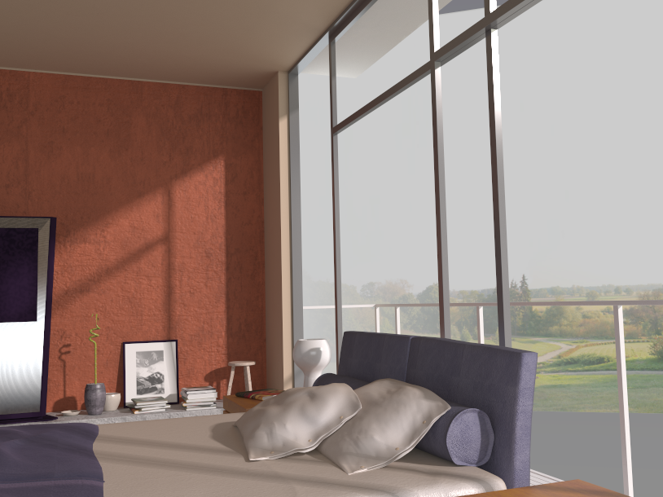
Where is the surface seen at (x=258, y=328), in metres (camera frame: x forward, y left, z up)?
(6.73, 0.67, -0.74)

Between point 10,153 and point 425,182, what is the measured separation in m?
18.0

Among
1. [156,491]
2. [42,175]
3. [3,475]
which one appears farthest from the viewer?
[42,175]

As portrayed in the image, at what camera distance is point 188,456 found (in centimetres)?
267

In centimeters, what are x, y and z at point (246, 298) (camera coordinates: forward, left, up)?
(671, 78, -46)

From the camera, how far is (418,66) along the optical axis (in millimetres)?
23509

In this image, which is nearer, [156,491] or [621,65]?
[156,491]

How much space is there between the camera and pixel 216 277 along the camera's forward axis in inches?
261

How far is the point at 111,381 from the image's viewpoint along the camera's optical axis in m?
6.27

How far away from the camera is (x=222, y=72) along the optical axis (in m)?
6.39

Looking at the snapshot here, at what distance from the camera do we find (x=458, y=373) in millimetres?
2689

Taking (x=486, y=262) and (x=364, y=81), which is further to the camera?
(x=364, y=81)

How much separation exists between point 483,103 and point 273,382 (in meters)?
18.0

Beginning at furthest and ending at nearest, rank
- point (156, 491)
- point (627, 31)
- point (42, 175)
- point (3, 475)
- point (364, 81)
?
point (364, 81) → point (627, 31) → point (42, 175) → point (3, 475) → point (156, 491)

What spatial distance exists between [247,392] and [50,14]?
2.96 meters

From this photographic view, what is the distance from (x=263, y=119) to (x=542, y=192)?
54.6 ft

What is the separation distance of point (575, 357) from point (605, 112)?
742cm

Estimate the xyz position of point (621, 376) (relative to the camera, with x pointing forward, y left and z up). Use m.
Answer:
(3.56, -1.45, -0.64)

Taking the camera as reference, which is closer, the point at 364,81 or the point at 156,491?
the point at 156,491

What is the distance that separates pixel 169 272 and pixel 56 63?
1995 mm

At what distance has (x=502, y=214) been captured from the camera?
130 inches

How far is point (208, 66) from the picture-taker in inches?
245

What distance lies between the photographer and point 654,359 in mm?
20554
